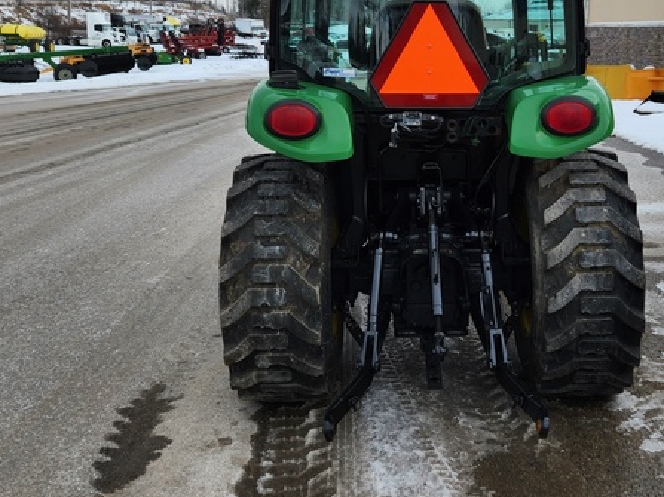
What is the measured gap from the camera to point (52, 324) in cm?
407

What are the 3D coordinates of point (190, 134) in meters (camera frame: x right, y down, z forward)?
(-2.37, -1.96, 12.02)

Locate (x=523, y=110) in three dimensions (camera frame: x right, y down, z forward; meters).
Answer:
(0.72, -0.52, 2.53)

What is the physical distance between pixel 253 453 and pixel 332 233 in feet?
2.87

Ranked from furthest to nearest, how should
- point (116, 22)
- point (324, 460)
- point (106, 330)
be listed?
point (116, 22) > point (106, 330) > point (324, 460)

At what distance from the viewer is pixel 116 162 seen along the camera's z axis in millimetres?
9237

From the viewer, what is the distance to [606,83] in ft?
54.9

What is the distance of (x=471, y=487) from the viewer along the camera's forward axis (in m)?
2.41

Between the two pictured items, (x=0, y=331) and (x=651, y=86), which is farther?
(x=651, y=86)

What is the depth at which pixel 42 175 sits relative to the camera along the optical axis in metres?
8.30

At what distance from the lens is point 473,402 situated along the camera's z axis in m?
2.94

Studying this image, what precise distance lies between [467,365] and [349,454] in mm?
867

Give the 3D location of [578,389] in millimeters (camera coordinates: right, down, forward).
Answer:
(979, 558, 2741)

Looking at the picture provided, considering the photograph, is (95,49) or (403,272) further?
(95,49)

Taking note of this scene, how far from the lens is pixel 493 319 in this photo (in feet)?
8.88

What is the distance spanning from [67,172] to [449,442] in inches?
275

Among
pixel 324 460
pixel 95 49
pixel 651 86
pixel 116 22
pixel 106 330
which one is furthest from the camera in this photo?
pixel 116 22

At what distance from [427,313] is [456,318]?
14 centimetres

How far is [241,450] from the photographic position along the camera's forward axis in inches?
108

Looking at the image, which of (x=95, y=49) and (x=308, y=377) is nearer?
(x=308, y=377)

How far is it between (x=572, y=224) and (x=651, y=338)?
1352 millimetres

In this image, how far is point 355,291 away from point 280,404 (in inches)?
21.8

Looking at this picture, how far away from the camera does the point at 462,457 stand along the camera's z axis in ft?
8.46
